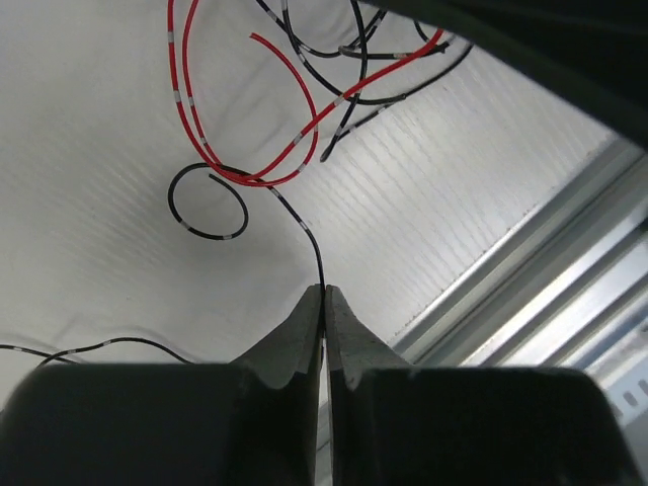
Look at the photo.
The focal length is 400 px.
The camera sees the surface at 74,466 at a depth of 2.9 centimetres.
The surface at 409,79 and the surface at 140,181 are 10.1 centimetres apart.
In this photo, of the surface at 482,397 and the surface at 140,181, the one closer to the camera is the surface at 482,397.
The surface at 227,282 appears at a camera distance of 16.1 centimetres.
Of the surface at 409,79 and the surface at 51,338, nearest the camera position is the surface at 409,79.
